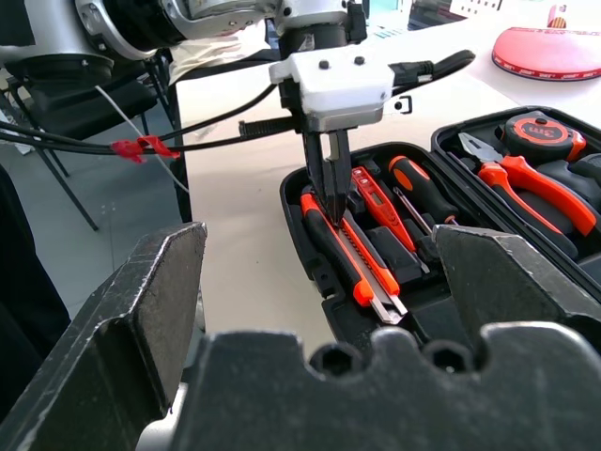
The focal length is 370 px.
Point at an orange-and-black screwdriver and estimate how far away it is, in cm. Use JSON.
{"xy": [414, 182], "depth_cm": 31.2}
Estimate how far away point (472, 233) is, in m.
0.083
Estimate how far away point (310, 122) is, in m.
0.224
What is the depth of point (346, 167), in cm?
26.9
